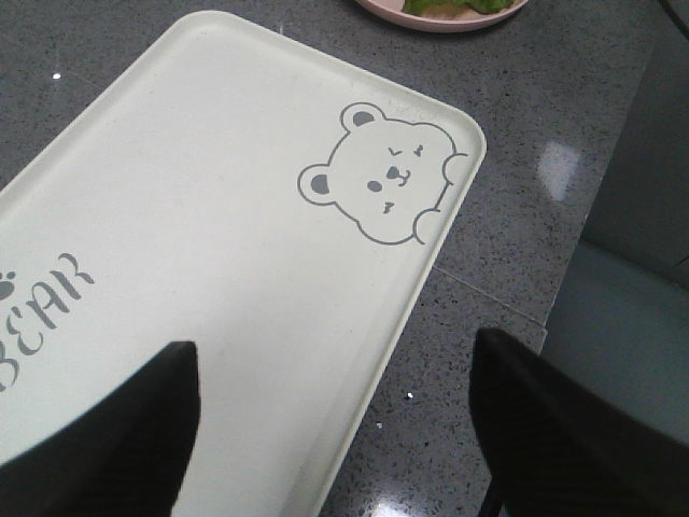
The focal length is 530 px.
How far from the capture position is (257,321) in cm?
32.2

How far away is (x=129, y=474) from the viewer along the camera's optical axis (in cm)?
7.5

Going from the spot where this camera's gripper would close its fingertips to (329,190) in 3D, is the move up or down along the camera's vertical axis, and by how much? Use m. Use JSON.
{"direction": "up", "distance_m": 0.062}

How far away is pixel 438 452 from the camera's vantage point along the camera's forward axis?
29.8 cm

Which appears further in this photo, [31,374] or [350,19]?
[350,19]

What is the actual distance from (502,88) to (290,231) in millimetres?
220

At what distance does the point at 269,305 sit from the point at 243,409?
0.063 m

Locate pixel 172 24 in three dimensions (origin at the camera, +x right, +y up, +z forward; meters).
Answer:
(-0.128, 0.171, 0.434)

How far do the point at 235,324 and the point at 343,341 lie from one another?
2.60 inches

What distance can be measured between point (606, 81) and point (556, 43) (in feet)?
0.180

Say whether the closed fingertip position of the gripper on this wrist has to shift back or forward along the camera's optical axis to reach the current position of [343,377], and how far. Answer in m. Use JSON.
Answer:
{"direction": "forward", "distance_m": 0.189}

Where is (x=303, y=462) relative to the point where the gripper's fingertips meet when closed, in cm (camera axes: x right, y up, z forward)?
(-1.5, -9.1, 16.6)

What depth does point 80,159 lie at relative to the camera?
0.371 m

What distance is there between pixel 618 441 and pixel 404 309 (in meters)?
0.258

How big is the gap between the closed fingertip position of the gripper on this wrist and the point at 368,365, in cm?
20.0

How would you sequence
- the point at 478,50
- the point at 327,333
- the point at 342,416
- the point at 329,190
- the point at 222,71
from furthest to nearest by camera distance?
the point at 478,50 → the point at 222,71 → the point at 329,190 → the point at 327,333 → the point at 342,416

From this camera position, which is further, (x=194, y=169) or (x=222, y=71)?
(x=222, y=71)

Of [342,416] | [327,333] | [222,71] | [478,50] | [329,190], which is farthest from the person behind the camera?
[478,50]

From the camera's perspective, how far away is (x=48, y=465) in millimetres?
70

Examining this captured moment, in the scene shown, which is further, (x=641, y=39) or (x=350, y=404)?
(x=641, y=39)

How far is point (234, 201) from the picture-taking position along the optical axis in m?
0.364

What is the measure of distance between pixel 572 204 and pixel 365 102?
17.0 centimetres

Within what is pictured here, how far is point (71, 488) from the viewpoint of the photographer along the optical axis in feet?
0.210

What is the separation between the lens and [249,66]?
42.6 centimetres

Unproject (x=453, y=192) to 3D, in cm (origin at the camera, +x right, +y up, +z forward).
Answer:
(8.7, 3.1, 37.9)

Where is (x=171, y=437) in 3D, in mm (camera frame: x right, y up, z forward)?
(-28, -35, 93)

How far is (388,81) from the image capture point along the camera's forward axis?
41.1cm
